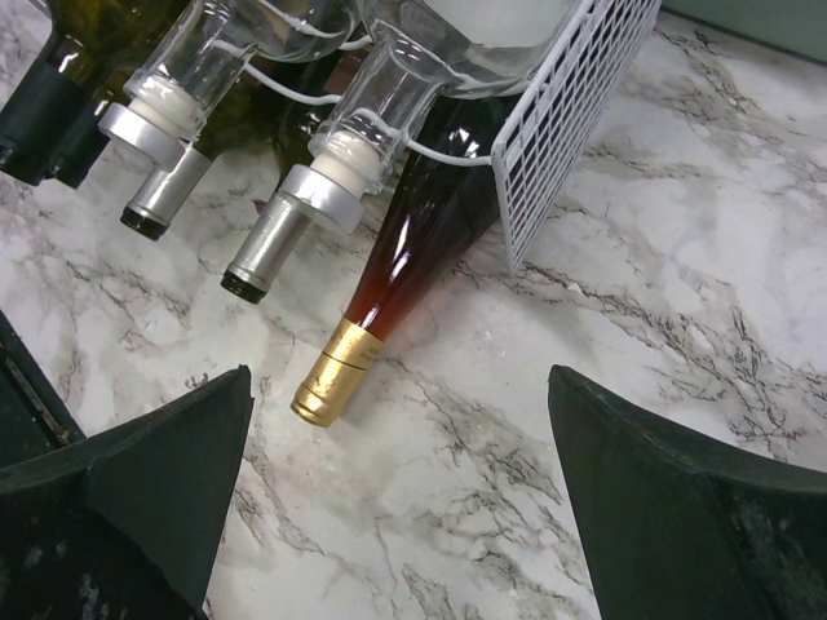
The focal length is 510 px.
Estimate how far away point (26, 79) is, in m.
0.25
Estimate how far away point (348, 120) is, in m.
0.19
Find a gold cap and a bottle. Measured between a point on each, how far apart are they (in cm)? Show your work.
Gold cap: at (337, 373), depth: about 29.3 cm
Bottle: at (443, 206), depth: about 28.9 cm
Gap in the image plane: about 11.4 cm
Depth gap = 29.3 - 28.9 = 0.4 cm
Total distance = sqrt(gap in the image plane^2 + depth gap^2) = sqrt(11.4^2 + 0.4^2) = 11.4 cm
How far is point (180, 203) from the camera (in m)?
0.35
